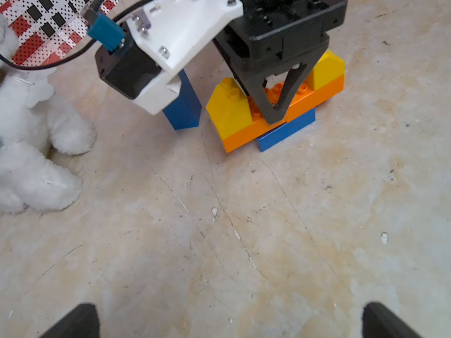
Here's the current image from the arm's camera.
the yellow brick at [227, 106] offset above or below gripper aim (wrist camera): 2.0 centimeters up
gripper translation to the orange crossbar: 2.5 centimeters to the right, 0.1 centimeters up, 17.5 centimeters forward
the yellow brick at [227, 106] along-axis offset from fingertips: 17.1 centimeters
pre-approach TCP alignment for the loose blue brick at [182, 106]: 4.9 centimeters to the left, 0.1 centimeters up
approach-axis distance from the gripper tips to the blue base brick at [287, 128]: 19.5 centimeters
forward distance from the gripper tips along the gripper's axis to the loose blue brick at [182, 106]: 23.6 centimeters
